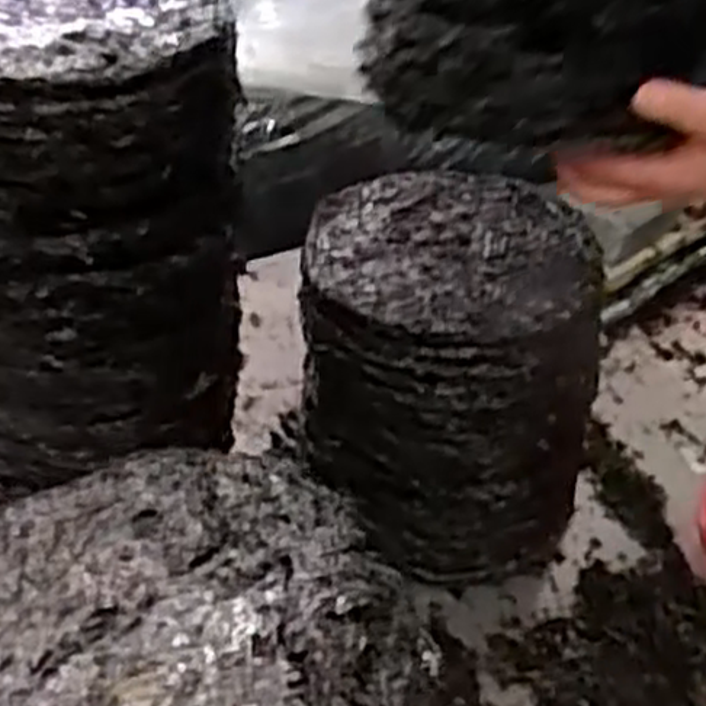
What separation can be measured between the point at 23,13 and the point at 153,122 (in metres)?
0.100

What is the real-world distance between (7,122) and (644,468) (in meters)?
0.561

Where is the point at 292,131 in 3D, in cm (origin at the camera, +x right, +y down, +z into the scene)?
(-6.1, -22.8, 111.5)

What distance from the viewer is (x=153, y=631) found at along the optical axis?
0.364 metres

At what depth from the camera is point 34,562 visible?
1.338ft

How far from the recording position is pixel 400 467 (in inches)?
28.43

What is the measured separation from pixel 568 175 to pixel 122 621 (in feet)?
1.222

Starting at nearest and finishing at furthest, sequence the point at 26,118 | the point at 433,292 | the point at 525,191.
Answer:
the point at 26,118, the point at 433,292, the point at 525,191

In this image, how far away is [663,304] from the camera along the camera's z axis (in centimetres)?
101.3

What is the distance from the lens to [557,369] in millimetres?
697

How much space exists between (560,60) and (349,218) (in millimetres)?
249

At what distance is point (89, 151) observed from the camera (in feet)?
1.754

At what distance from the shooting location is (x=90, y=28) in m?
0.557

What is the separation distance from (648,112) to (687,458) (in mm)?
390

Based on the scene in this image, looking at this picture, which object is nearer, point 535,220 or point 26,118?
point 26,118

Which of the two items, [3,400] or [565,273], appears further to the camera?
[565,273]

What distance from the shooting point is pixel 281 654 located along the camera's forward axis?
34.4cm

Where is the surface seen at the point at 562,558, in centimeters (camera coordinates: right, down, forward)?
(14.9, 14.5, 77.6)

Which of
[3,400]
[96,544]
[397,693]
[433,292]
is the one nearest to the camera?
[397,693]

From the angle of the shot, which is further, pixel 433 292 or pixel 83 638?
pixel 433 292

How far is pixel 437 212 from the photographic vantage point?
779 millimetres

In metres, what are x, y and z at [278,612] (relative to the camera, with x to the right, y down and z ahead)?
(-0.024, 0.083, 0.359)

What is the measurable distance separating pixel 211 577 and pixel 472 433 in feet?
1.135
